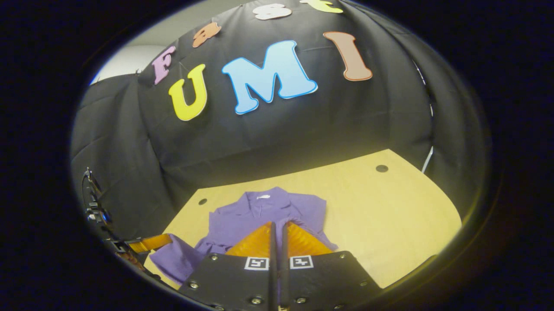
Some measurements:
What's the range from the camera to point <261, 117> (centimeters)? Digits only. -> 54.1
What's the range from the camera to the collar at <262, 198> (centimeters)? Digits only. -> 51.2
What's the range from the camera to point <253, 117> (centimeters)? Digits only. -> 54.7
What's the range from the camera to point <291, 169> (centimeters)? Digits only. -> 63.3
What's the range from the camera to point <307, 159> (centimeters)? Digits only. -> 59.9
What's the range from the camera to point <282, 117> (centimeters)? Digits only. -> 52.5
